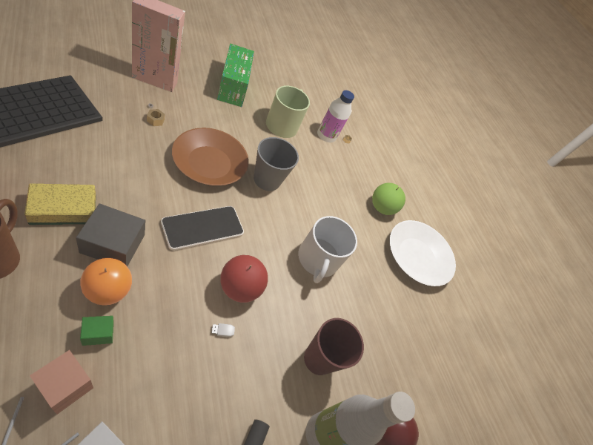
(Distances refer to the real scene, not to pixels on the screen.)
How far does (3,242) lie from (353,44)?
3.764ft

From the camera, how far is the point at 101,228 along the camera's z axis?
0.626m

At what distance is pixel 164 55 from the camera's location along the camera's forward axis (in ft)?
2.760

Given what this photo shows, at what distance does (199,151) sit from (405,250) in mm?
493

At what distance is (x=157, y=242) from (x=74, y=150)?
0.248 meters

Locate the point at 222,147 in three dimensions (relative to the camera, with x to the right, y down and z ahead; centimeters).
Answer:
(-16.0, -16.1, 86.1)

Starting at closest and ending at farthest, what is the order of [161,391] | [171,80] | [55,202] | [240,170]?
[161,391], [55,202], [240,170], [171,80]

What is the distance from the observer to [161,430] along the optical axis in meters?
0.548

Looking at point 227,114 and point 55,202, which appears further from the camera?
point 227,114

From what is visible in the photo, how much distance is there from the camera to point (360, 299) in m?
0.772

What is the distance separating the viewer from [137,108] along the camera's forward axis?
85.3cm

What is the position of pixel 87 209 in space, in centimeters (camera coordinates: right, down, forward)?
(-34.4, -2.1, 65.7)

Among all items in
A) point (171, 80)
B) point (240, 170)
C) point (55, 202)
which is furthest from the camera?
point (171, 80)

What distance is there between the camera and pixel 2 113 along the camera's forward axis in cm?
72.0

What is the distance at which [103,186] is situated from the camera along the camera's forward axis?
725 mm

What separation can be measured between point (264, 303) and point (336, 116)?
0.478m

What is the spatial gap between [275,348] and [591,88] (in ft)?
6.383

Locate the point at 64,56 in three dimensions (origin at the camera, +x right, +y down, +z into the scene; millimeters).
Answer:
(-505, -360, 866)

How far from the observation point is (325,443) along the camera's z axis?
55.2 cm

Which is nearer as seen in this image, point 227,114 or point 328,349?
point 328,349

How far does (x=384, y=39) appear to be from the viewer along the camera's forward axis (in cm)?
139.9

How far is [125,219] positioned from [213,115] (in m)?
0.371

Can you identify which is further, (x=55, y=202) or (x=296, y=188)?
(x=296, y=188)
